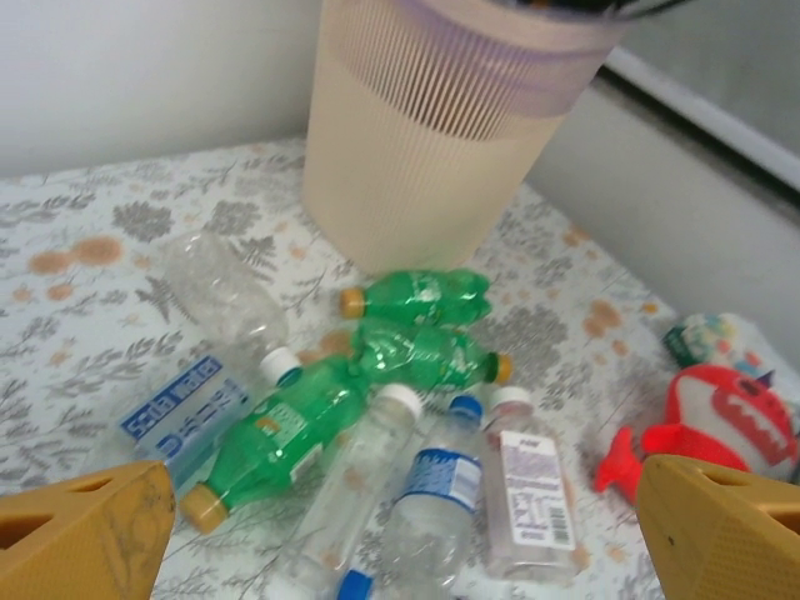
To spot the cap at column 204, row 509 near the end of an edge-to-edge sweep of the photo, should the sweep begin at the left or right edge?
right
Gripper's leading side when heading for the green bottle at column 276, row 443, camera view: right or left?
left
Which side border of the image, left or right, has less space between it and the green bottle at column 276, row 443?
left
